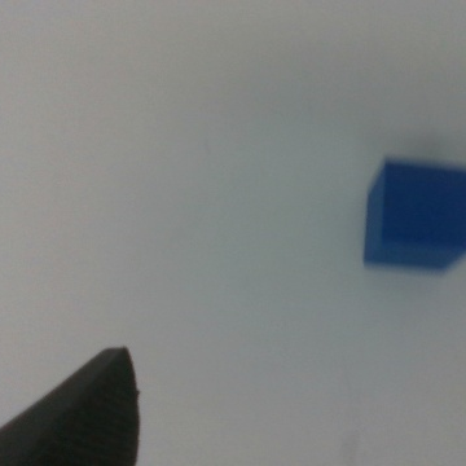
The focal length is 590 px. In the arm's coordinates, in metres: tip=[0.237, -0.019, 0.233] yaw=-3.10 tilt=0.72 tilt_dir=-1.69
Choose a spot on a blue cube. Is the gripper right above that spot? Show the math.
Blue cube: at (418, 212)
Going straight down, the gripper lands at: (262, 423)
Gap right in the picture ≈ 0.079 m
Gap up in the picture ≈ 0.102 m
Picture right, in the arm's axes = (cos(yaw), sin(yaw)) = (cos(-3.10), sin(-3.10)) = (-0.999, -0.042)
Picture up, in the arm's axes = (-sin(yaw), cos(yaw)) = (0.042, -0.999)
Move = gap right × picture right + gap up × picture up = 0.079 × (-0.999, -0.042) + 0.102 × (0.042, -0.999) = (-0.075, -0.105) m
Target = tip + move = (0.237, -0.019) + (-0.075, -0.105) = (0.162, -0.124) m
Length of the move = √((-0.075)² + (-0.105)²) = 0.129 m
Lined up (within 0.02 m)? 0.129 ≥ 0.02, so no
